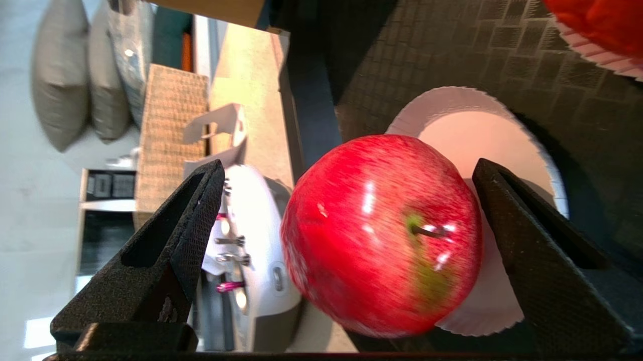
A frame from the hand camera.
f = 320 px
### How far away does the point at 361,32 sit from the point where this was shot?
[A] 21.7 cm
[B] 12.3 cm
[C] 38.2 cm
A

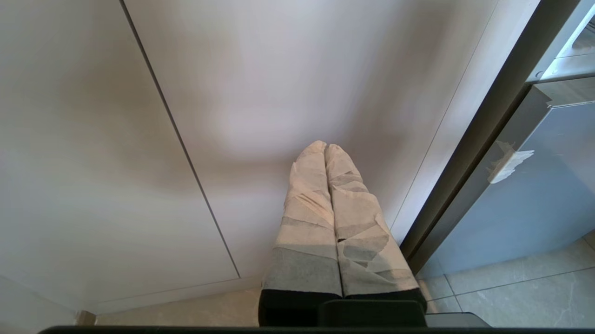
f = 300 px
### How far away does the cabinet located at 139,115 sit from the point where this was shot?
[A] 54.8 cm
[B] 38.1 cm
B

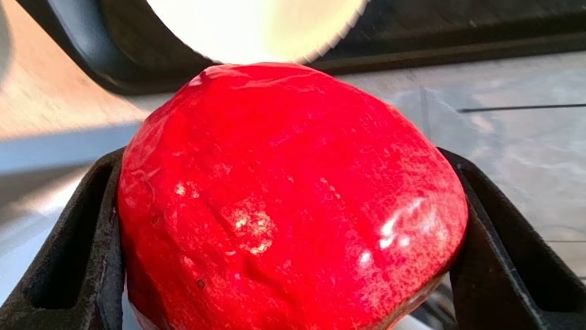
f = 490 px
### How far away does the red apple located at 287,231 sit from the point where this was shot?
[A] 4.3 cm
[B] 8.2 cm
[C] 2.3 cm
B

